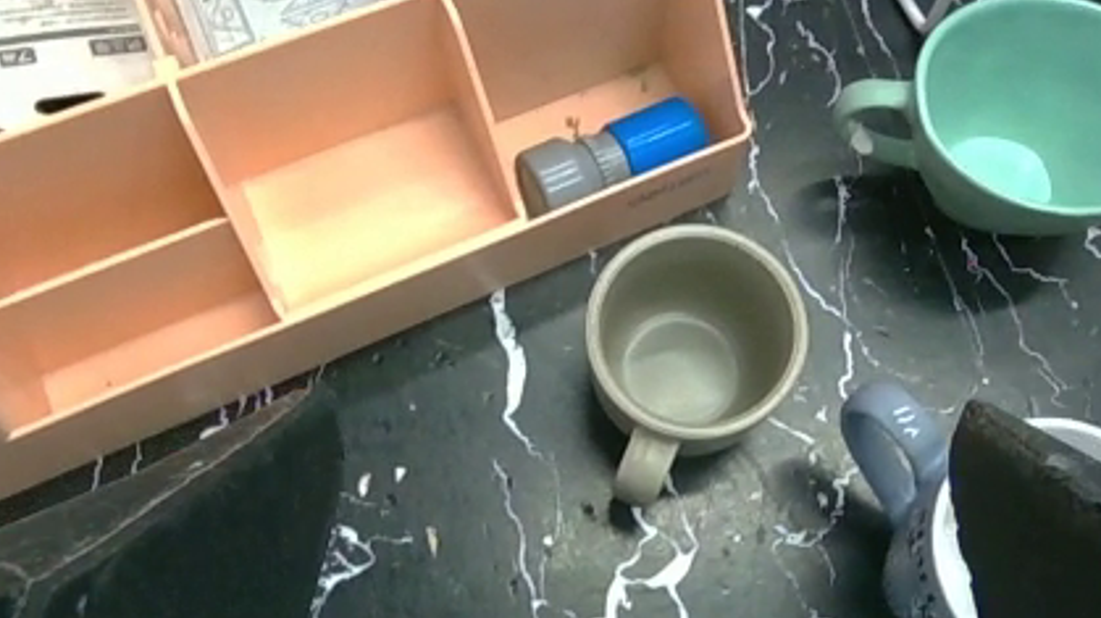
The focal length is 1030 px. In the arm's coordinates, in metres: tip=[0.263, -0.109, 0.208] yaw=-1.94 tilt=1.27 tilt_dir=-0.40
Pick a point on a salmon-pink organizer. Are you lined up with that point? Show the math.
Salmon-pink organizer: at (56, 287)
Where the gripper would land, going straight down: (589, 583)
Offset right in the image ≈ -0.155 m
Offset up in the image ≈ 0.072 m
Image right, in the arm's axes = (cos(yaw), sin(yaw)) = (cos(-1.94), sin(-1.94)) = (-0.361, -0.933)
Image up, in the arm's axes = (-sin(yaw), cos(yaw)) = (0.933, -0.361)
Move = offset right * image right + offset up * image up = -0.155 * (-0.361, -0.933) + 0.072 * (0.933, -0.361) = (0.123, 0.119) m
Goal = tip + move = (0.263, -0.109) + (0.123, 0.119) = (0.386, 0.010) m
Length of the move = sqrt(0.123^2 + 0.119^2) = 0.171 m
Lined up (within 0.02 m)? 0.171 >= 0.02, so no
